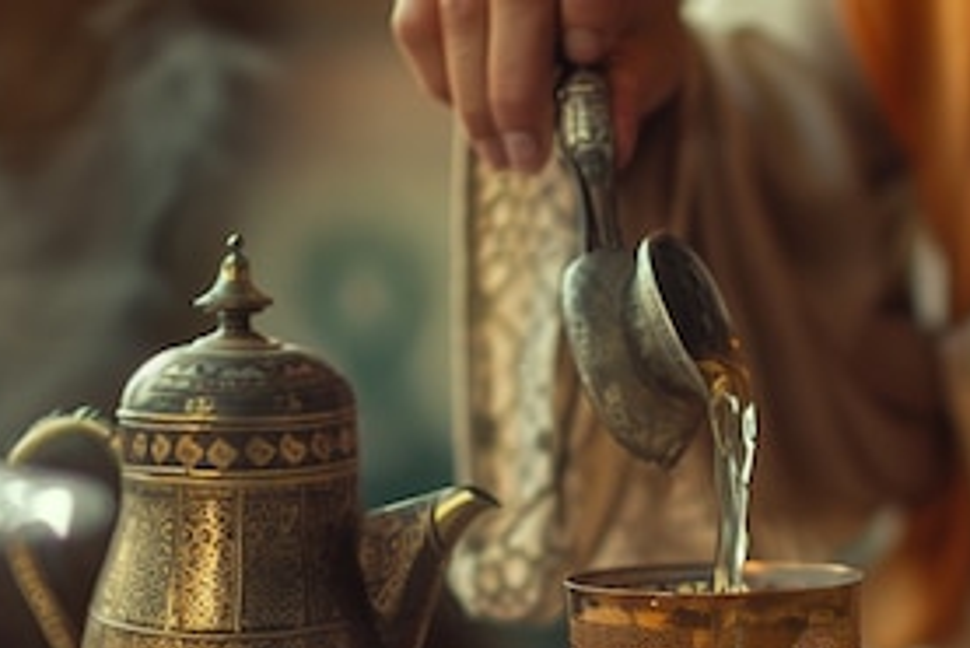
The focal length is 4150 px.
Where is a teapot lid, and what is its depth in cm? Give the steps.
Position in the image: (236, 362)
Opposite edges: (134, 373), (330, 366)
Apparent span = √((330 − 134)² + (373 − 366)²) = 196 px
True span ≈ 5.0 cm
Depth = focal length × true span ÷ apparent span = 4150 × 5.0 ÷ 196 = 105.9 cm
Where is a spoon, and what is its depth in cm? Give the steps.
Position in the image: (632, 299)
Opposite edges: (576, 71), (674, 460)
Apparent span = √((674 − 576)² + (460 − 71)²) = 401 px
True span ≈ 10.5 cm
Depth = focal length × true span ÷ apparent span = 4150 × 10.5 ÷ 401 = 108.7 cm
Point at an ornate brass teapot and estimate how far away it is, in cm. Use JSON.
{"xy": [243, 614], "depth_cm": 104.2}
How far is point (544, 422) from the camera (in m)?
1.329
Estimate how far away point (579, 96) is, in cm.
117.3
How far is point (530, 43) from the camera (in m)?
1.166
